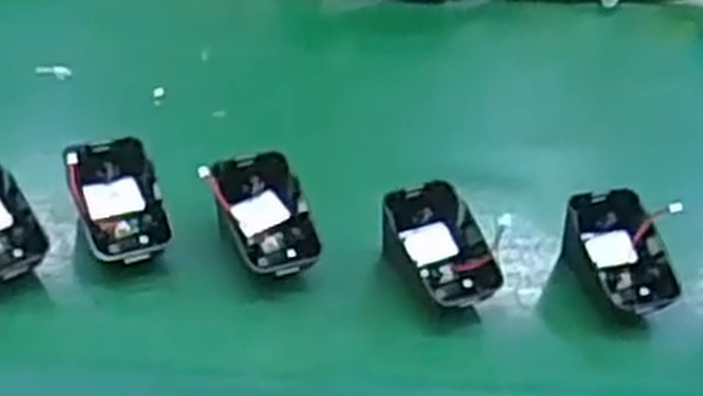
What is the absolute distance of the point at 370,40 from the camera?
798 millimetres

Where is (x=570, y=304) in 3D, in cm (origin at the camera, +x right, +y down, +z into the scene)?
(11.7, 5.7, 57.2)

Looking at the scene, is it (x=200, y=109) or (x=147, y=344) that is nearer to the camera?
(x=147, y=344)

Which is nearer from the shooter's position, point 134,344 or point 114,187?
point 134,344

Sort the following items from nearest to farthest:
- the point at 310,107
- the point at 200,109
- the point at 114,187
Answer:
the point at 114,187
the point at 200,109
the point at 310,107

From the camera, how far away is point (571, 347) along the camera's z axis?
539 millimetres

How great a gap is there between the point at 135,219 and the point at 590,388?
24.4 cm

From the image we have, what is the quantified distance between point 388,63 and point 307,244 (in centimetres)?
28.1

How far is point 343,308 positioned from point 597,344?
0.132 metres

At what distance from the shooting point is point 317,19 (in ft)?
2.613

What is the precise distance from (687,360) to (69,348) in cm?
31.0

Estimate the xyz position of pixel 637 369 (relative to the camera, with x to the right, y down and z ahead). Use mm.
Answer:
(143, 86, 534)

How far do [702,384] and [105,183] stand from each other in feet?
1.053

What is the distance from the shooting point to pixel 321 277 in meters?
0.552

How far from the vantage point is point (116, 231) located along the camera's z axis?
0.543 m

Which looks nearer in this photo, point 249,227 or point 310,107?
point 249,227

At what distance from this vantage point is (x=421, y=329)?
1.749 feet

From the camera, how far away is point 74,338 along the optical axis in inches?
19.80

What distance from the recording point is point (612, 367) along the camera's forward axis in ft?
1.738

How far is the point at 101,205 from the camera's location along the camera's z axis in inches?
21.48

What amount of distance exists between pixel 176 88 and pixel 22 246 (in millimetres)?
182

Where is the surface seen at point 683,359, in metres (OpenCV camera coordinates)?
(0.170, 0.083, 0.549)

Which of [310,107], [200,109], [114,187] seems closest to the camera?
[114,187]
